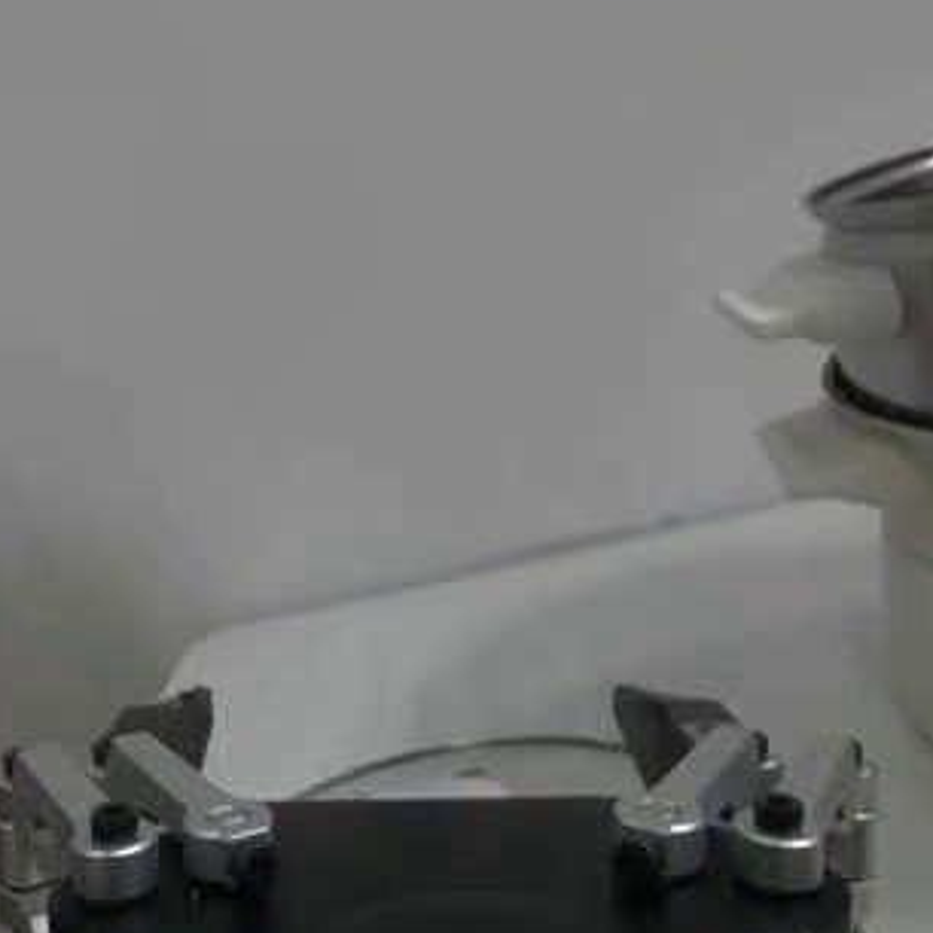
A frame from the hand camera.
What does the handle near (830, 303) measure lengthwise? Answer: 63 millimeters
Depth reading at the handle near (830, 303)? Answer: 327 millimeters
